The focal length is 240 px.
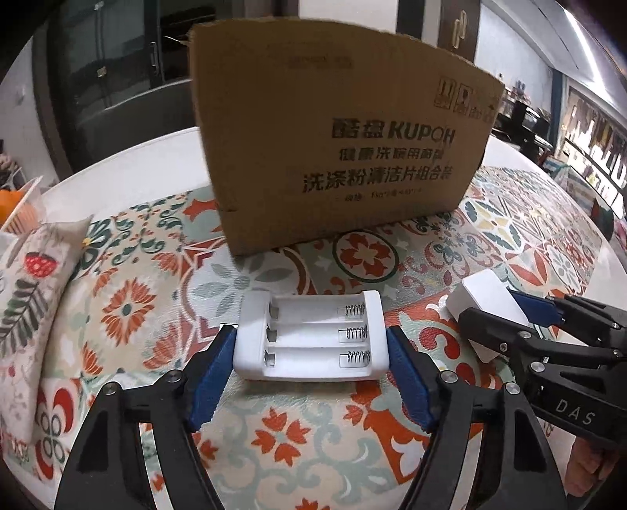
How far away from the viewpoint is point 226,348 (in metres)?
0.099

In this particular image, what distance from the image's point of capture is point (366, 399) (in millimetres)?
109

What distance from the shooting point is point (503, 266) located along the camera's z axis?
173mm

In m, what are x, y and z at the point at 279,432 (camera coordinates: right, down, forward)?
(-0.016, 0.081, 0.097)

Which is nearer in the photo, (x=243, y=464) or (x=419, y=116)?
(x=243, y=464)

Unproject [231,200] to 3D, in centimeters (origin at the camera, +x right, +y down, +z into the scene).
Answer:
(-4.4, -3.7, 12.7)

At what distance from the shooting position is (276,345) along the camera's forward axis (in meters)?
0.114

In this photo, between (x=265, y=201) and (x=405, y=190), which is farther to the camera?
(x=405, y=190)

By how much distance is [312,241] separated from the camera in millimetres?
181

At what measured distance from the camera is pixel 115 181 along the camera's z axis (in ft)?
0.868

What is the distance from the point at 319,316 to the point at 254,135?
9.8cm

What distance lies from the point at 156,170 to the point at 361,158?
0.972 ft

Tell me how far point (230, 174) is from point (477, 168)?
21.9 centimetres

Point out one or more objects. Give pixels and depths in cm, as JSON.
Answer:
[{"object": "white battery charger", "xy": [310, 339], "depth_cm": 11.9}, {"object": "patterned tablecloth", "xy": [314, 451], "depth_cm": 9.1}]

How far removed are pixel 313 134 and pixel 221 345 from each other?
11.1cm

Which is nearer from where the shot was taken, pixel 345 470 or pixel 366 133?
pixel 345 470

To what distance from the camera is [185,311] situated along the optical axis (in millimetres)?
138

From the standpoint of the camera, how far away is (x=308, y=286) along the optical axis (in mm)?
155
